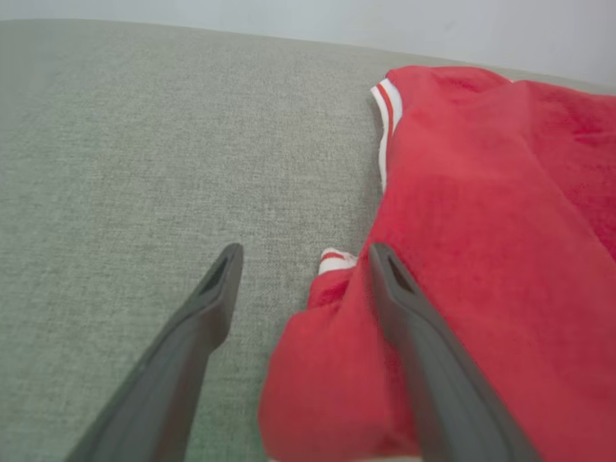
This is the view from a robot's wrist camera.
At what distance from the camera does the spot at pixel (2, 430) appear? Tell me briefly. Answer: Its depth is about 8.1 cm.
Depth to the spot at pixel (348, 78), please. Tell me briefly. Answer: Approximately 24.1 cm.
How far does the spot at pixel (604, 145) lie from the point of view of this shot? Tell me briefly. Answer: 17.0 cm, roughly.
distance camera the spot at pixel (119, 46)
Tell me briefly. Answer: Somewhere near 23.7 cm.
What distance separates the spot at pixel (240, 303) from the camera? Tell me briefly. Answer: 11.2 cm, roughly.
